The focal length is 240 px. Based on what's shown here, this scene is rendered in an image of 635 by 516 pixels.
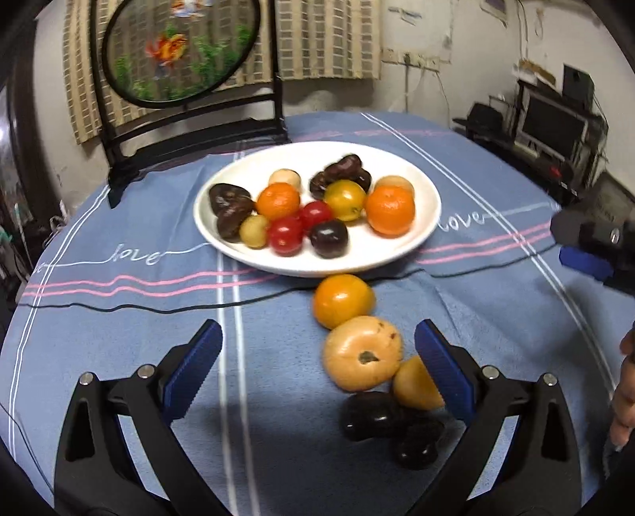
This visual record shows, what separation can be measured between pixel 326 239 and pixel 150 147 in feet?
1.348

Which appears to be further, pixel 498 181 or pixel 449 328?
pixel 498 181

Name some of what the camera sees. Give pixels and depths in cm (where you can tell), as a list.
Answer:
- white plate (424,222)
- pale yellow fruit (362,352): 12.1 cm
- black stand (174,51)
- monitor (551,123)
- orange-yellow tomato (341,301): 14.5 cm

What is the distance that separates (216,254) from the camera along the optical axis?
8.40 inches

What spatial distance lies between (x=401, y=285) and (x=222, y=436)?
0.550ft

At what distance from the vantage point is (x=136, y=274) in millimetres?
193

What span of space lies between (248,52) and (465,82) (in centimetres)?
128.8

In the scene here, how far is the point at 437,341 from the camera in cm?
8.8

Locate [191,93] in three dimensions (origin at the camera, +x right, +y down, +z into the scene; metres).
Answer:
(-0.220, -0.278, 0.321)

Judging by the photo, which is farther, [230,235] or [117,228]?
[117,228]

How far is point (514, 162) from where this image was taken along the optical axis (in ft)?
2.530

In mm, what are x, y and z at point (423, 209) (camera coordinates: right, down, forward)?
(106, -42, 227)

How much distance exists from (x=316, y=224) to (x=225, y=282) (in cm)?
9.0

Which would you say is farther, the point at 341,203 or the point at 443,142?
the point at 443,142

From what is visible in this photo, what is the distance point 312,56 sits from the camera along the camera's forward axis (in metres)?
0.761

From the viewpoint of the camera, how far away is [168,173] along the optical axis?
37.0cm

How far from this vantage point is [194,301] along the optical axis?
0.177 metres

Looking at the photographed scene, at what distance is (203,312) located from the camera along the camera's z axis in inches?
6.69
